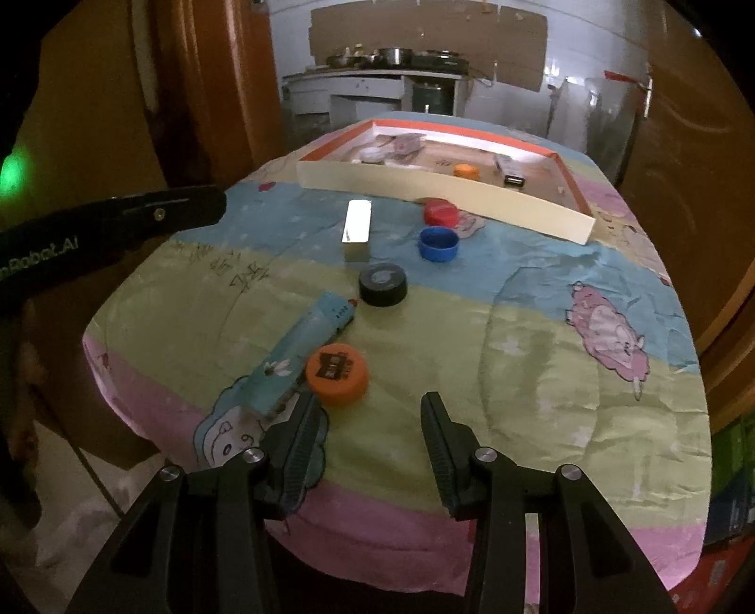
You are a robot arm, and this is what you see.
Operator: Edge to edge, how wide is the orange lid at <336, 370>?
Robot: Approximately 2.9 cm
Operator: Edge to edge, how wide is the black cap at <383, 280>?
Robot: Approximately 2.9 cm
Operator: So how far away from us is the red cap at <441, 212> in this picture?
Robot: Approximately 22.7 cm
